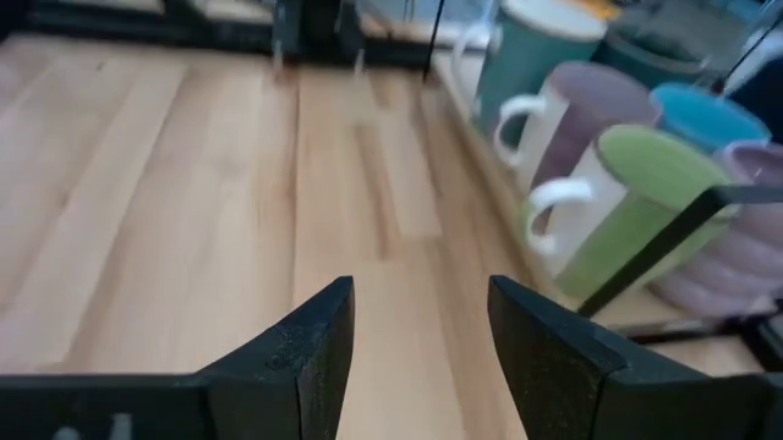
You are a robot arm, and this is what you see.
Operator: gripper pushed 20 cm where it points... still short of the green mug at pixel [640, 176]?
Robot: No
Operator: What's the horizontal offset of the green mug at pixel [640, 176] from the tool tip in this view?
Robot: Right: 14.0 cm
